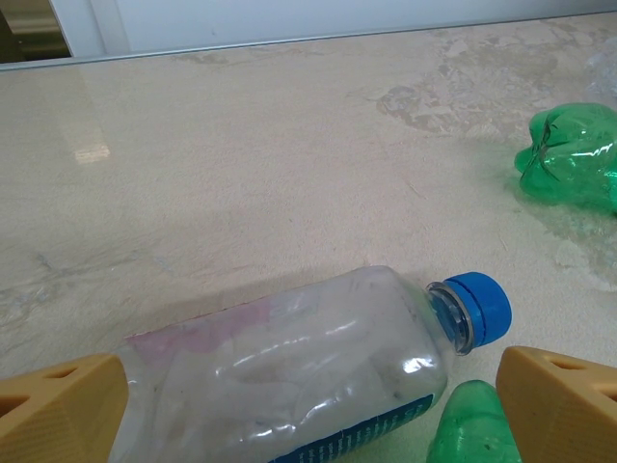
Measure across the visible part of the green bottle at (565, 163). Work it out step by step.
Physical size ≈ 6.3 cm
Edges: (565, 104), (565, 204)
Size in pixels = 204 − 104 = 100 px
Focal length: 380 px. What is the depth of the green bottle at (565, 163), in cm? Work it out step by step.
Distance from the camera = focal length × physical size / size in pixels = 380 × 6.3 / 100 = 23.9 cm
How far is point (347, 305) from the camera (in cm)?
13.1
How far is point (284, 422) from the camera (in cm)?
11.0
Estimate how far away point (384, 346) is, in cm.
12.3
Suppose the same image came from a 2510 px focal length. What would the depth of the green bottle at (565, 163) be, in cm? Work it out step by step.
Distance from the camera = focal length × physical size / size in pixels = 2510 × 6.3 / 100 = 158.1 cm
